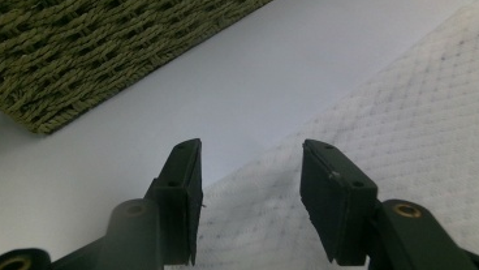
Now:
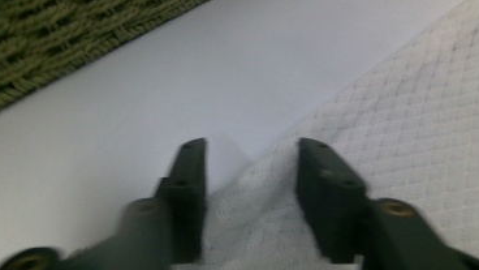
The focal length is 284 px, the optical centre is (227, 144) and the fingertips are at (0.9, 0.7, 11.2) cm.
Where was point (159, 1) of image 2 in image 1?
[185, 32]
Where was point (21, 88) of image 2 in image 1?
[78, 108]
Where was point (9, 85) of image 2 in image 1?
[69, 106]
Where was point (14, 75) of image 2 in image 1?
[74, 98]
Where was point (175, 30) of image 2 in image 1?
[200, 54]
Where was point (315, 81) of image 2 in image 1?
[319, 91]
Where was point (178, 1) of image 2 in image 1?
[201, 31]
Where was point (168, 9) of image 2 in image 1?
[193, 38]
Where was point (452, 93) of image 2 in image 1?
[440, 97]
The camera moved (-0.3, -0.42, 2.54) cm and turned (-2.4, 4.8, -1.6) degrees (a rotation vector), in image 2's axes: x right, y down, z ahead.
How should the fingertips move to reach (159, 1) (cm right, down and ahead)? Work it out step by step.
Match in image 1: (185, 32)
Lens distortion: small
With the camera's turn undone = (185, 32) rotated by (2.4, -4.8, 1.6) degrees = (163, 15)
Shift in y = 15 − 1 = 14 px
Pixels from centre = 15 − 144 = -129 px
Depth = (focal length × move down − pixels from centre × move ahead) / shift = (284 × (-0.42) − (-129) × 2.54) / 14 = (-119.28 − (-327.66)) / 14 = 208.38 / 14 = 14.9 cm
Right of the camera = (x − centre x) × depth / focal length = (159 − 227) × 14.9 / 284 = -3.6 cm
Down from the camera = (y − centre y) × depth / focal length = (1 − 144) × 14.9 / 284 = -7.5 cm
Offset = (right, down, depth) − fingertips = (-3.6, -7.5, 14.9) − (0.9, 0.7, 11.2) = (-4.5, -8.2, 3.7) cm
Between the fingers? no
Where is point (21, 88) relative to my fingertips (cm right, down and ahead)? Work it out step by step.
Match in image 1: (78, 108)
Lens distortion: small
With the camera's turn undone = (78, 108) rotated by (2.4, -4.8, 1.6) degrees = (46, 89)
Shift in x = 46 − 21 = 25 px
Pixels from centre = 46 − 227 = -181 px
Depth = (focal length × move right − pixels from centre × move ahead) / shift = (284 × (-0.3) − (-181) × 2.54) / 25 = (-85.2 − (-459.74)) / 25 = 374.54 / 25 = 15.0 cm
Right of the camera = (x − centre x) × depth / focal length = (21 − 227) × 15.0 / 284 = -10.9 cm
Down from the camera = (y − centre y) × depth / focal length = (88 − 144) × 15.0 / 284 = -3.0 cm
Offset = (right, down, depth) − fingertips = (-10.9, -3.0, 15.0) − (0.9, 0.7, 11.2) = (-11.8, -3.7, 3.8) cm
Between the fingers? no
